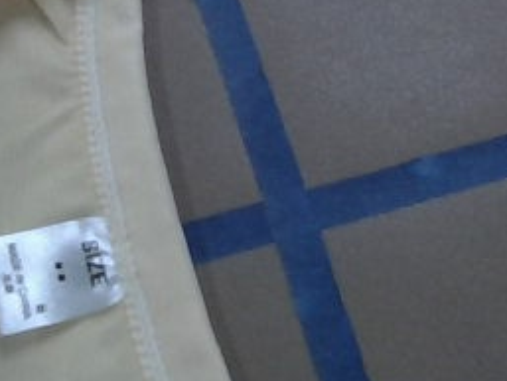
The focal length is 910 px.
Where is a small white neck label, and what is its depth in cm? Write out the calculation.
Pixel: (54, 273)
Endpoints: (41, 229), (63, 321)
Size in pixels = √((63 − 41)² + (321 − 229)²) = 95 px
Real size ≈ 2.0 cm
Depth = focal length × real size / size in pixels = 910 × 2.0 / 95 = 19.2 cm
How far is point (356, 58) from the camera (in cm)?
20.9
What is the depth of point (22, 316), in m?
0.186
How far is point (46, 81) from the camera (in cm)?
21.1
